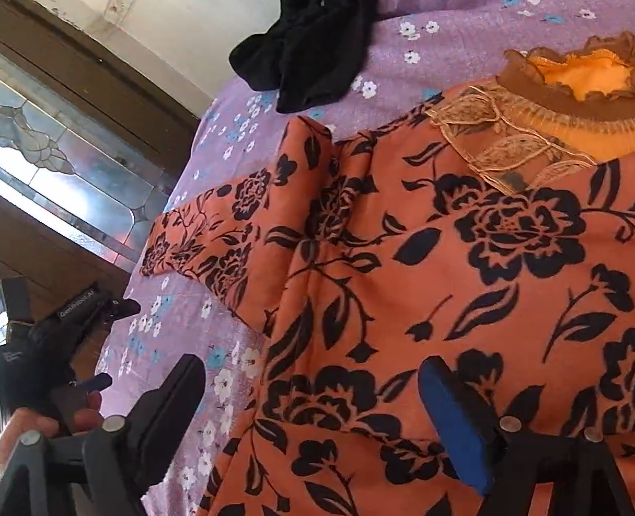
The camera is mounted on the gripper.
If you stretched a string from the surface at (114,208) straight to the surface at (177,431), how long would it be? 979 mm
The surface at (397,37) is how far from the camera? 306 mm
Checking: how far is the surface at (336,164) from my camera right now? 250 mm
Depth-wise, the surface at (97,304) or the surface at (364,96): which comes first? the surface at (97,304)
